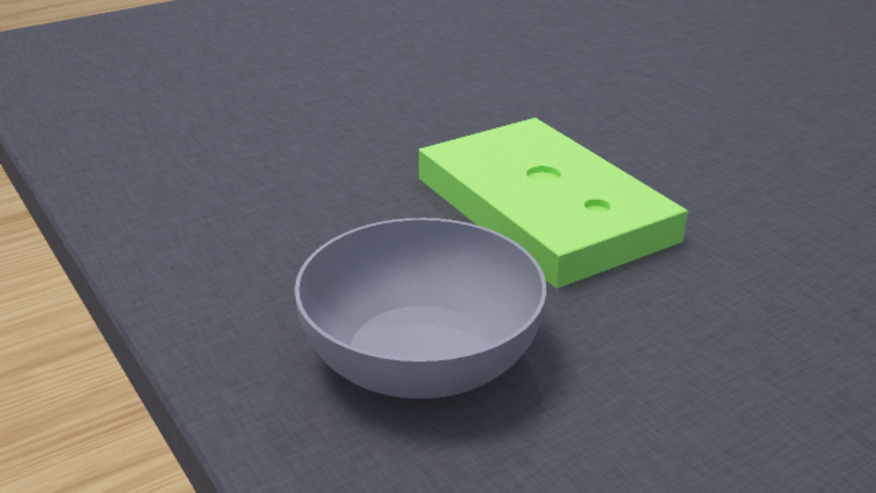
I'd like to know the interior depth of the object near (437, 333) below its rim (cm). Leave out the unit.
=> 3.2
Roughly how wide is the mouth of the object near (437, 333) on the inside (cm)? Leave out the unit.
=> 9.3
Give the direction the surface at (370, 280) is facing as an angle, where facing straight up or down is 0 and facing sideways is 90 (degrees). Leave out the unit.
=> 52
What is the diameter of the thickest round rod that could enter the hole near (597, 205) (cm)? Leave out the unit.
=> 1.2
